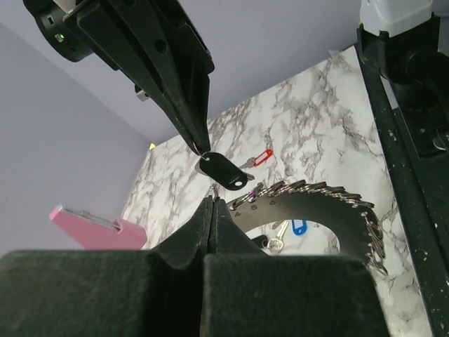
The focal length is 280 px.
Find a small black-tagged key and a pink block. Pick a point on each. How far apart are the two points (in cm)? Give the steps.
Small black-tagged key: at (215, 165), depth: about 22.0 cm
Pink block: at (95, 233), depth: about 60.2 cm
Difference in the image plane: about 31.3 cm
Depth difference = 60.2 - 22.0 = 38.2 cm
Straight-line distance = sqrt(difference in the image plane^2 + depth difference^2) = sqrt(31.3^2 + 38.2^2) = 49.4 cm
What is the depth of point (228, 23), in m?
0.650
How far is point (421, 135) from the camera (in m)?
0.377
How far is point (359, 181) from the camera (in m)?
0.403
